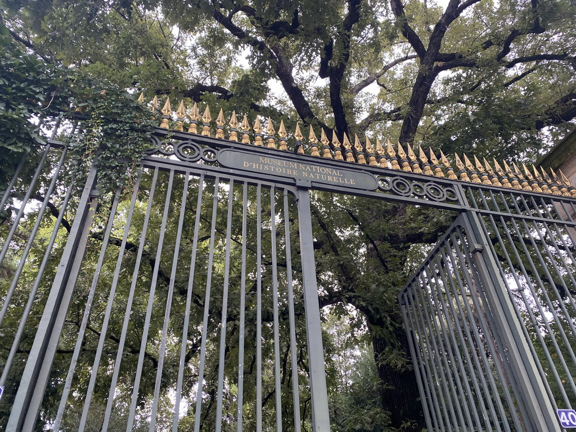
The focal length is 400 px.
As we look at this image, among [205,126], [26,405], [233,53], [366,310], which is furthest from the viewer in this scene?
[233,53]

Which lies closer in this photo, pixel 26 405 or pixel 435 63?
pixel 26 405

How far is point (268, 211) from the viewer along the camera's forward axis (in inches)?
295

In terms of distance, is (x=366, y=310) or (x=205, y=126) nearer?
(x=205, y=126)

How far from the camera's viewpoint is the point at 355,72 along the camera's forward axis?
1099cm

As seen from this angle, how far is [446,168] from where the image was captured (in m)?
4.52

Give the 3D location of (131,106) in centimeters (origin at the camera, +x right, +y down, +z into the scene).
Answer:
(-144, -101, 371)

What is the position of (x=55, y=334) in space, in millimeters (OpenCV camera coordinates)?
(-1584, 806, 2744)

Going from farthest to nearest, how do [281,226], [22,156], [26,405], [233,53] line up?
1. [233,53]
2. [281,226]
3. [22,156]
4. [26,405]

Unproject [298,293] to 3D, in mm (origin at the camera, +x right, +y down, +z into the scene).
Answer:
(178, 1256, 6543)

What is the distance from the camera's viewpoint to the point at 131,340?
6668 millimetres

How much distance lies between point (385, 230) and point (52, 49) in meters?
6.25

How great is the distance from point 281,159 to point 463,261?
2.10 metres

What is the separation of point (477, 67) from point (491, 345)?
6.24m

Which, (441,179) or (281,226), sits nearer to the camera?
(441,179)

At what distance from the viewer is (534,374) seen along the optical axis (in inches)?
133

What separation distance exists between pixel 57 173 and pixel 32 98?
2.98 feet

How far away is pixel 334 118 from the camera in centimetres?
907

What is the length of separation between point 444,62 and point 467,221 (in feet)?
18.9

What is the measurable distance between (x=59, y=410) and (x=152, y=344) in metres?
5.78

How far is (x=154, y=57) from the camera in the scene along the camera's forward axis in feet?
27.0

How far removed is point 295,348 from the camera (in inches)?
116

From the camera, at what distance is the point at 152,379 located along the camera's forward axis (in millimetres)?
6375
